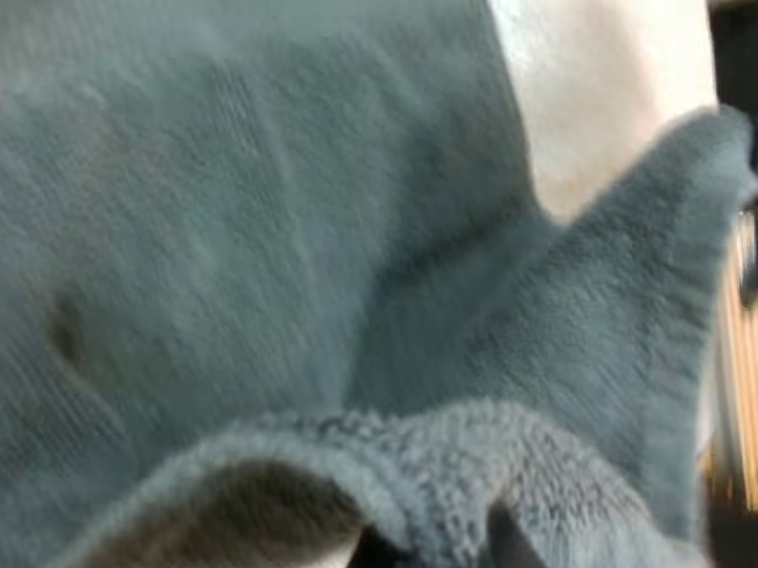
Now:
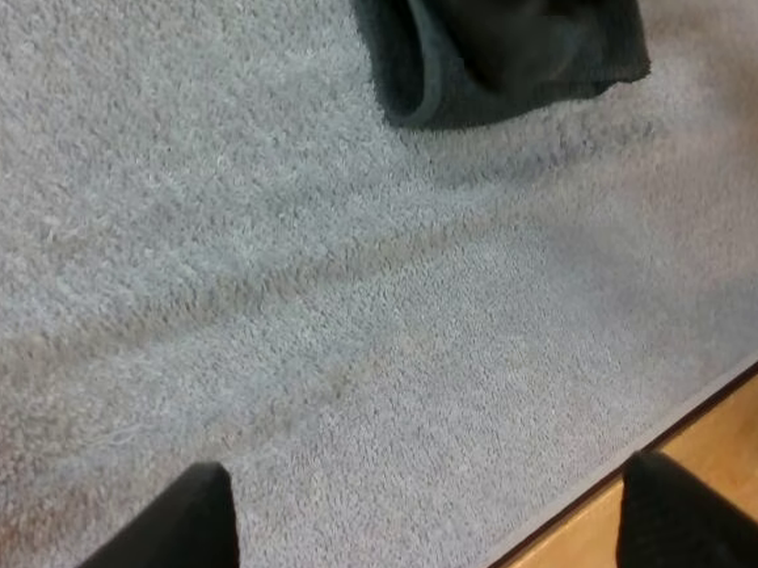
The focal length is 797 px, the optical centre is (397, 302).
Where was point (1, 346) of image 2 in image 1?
out of view
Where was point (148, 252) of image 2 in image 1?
out of view
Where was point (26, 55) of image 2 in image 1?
out of view
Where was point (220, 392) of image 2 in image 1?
out of view
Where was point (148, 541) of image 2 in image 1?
on the gripper
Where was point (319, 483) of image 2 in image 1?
out of view
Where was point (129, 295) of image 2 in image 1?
out of view
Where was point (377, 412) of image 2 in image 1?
out of view
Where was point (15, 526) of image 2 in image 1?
out of view
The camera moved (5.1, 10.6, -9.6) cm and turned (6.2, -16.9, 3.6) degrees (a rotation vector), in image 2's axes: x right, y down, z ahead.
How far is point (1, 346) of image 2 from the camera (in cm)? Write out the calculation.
Same point in image 1: out of view, so can't triangulate
Depth ≈ 23.6 cm
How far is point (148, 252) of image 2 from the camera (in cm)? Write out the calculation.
Same point in image 1: out of view, so can't triangulate
Depth ≈ 26.4 cm
